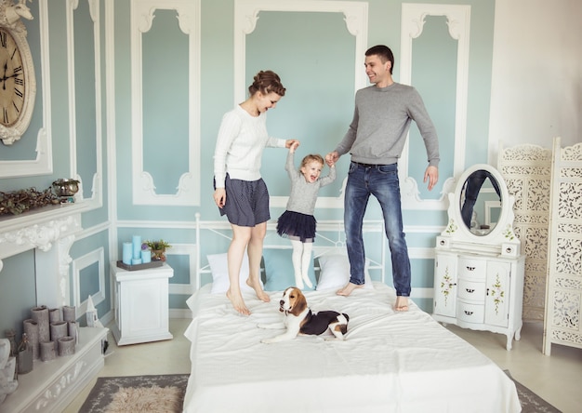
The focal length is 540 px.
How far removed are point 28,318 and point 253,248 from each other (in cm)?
147

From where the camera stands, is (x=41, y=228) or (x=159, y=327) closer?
(x=41, y=228)

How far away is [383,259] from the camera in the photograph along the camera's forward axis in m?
4.45

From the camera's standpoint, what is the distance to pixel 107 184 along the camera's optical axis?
4.62 metres

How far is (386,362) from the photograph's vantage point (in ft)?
8.41

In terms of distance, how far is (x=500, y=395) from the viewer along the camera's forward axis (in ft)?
8.38

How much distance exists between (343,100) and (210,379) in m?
2.98

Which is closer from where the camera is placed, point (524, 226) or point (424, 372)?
point (424, 372)

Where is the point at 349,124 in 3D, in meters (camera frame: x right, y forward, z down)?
(0.51, 4.68, -0.72)

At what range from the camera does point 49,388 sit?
2.87 metres

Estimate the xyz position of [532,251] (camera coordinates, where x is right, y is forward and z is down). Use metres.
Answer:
(1.99, 4.45, 0.37)

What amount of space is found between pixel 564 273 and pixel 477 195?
0.95 meters

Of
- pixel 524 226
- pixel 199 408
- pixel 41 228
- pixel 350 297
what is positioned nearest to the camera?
pixel 199 408

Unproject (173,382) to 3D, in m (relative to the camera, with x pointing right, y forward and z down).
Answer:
(-0.73, 3.34, 1.09)

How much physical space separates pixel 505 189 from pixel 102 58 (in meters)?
3.47

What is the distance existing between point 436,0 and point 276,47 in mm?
1443

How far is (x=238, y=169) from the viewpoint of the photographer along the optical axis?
3.41 m

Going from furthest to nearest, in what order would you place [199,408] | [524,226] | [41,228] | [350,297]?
[524,226] > [350,297] > [41,228] > [199,408]

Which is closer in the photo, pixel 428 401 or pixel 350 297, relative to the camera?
pixel 428 401

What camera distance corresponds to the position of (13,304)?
3.15 meters

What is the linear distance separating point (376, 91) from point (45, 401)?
8.97 feet

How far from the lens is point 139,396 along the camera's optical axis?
310 centimetres

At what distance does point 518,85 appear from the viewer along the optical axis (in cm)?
471
